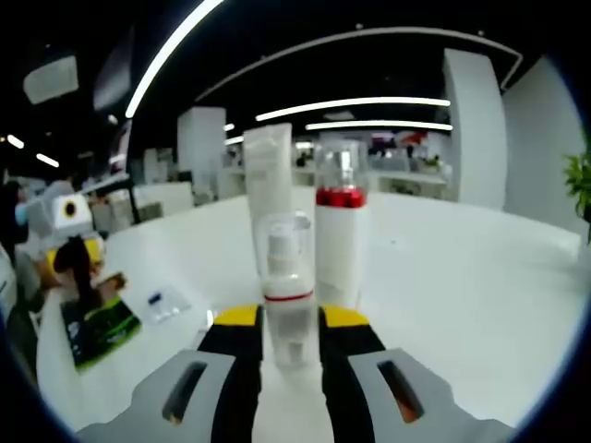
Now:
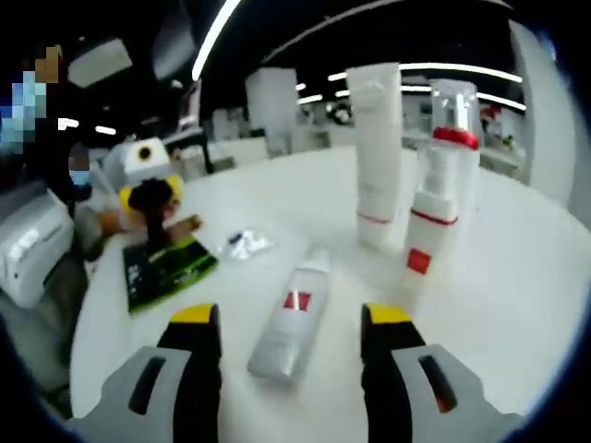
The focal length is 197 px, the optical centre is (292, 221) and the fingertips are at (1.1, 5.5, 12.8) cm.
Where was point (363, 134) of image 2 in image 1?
[254, 199]
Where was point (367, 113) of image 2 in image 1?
[257, 178]
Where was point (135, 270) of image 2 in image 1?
[75, 327]
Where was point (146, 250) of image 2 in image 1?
[79, 308]
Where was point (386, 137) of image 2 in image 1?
[275, 203]
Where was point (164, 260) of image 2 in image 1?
[97, 320]
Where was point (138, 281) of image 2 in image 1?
[79, 338]
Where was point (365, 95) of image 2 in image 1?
[256, 159]
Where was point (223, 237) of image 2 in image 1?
[145, 297]
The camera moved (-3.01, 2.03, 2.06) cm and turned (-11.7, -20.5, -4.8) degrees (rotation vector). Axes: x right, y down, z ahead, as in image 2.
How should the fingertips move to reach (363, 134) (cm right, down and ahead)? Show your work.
Same point in image 1: (254, 199)
Lens distortion: too large to triangulate
Estimated depth ≈ 16.1 cm
Right of the camera ≈ 6.5 cm
Down from the camera ≈ -8.1 cm
Offset = (right, down, depth) − fingertips = (6.5, -8.1, 16.1) − (1.1, 5.5, 12.8) = (5.4, -13.6, 3.3) cm
Between the fingers? no
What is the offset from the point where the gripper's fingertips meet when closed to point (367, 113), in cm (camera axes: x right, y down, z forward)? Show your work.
Same point in image 1: (257, 178)
Lens distortion: too large to triangulate
Estimated depth ≈ 14.8 cm
Right of the camera ≈ 6.6 cm
Down from the camera ≈ -9.7 cm
Offset = (right, down, depth) − fingertips = (6.6, -9.7, 14.8) − (1.1, 5.5, 12.8) = (5.5, -15.2, 2.0) cm
Between the fingers? no
